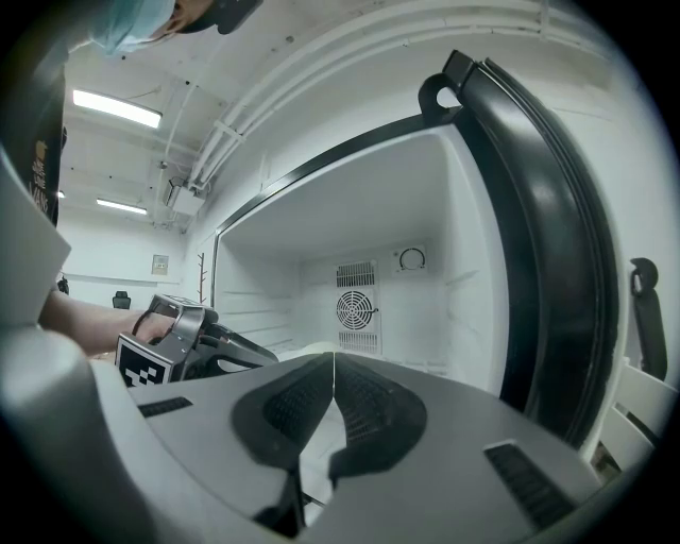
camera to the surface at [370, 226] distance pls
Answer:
About 23.6 cm
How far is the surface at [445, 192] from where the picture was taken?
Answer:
About 11.9 cm
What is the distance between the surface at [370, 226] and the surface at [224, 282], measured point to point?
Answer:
About 27.6 cm
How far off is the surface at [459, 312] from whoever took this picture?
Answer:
About 13.3 cm
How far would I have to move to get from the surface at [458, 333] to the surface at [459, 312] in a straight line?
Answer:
About 2.3 cm
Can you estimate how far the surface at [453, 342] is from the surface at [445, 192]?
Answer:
About 17.1 cm
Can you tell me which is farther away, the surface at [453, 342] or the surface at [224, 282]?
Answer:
The surface at [224, 282]
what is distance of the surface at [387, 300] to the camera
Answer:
About 29.0 cm
